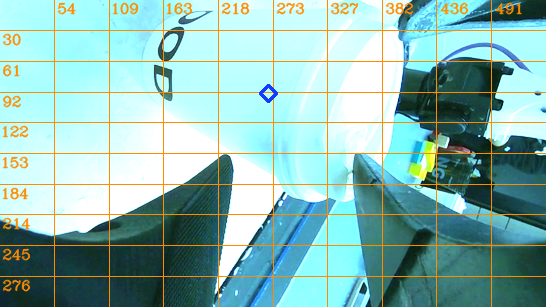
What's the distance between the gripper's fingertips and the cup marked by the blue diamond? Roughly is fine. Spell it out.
Four centimetres.
